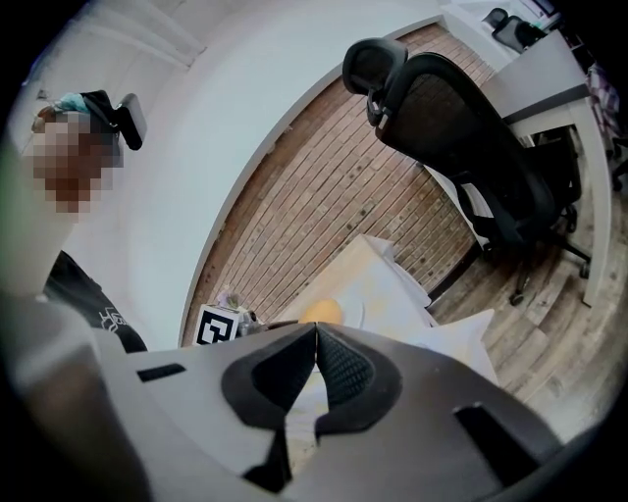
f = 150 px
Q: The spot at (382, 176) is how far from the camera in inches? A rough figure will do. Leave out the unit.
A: 29
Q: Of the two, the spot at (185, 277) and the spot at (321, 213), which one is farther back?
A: spot at (185, 277)
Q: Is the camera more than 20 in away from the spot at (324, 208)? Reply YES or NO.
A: YES
